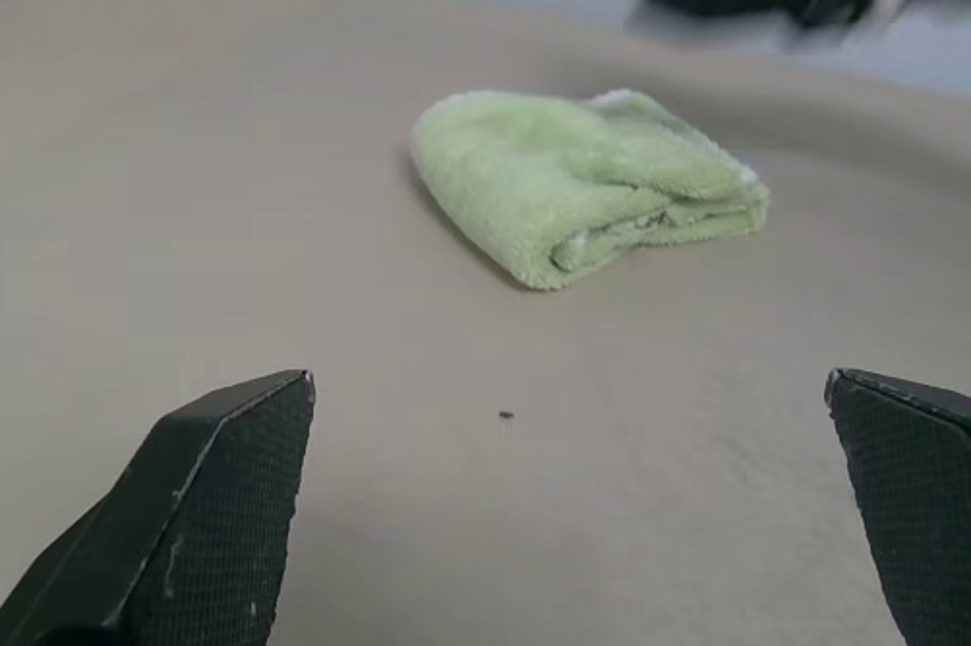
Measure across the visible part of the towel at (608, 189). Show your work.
Actual size ≈ 17.6 cm
Opposite edges: (428, 192), (767, 188)
Size in the image = sqrt((767 - 428)^2 + (192 - 188)^2) = 339 px
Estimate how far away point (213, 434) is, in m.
0.07
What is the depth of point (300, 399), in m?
0.10
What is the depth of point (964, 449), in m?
0.07
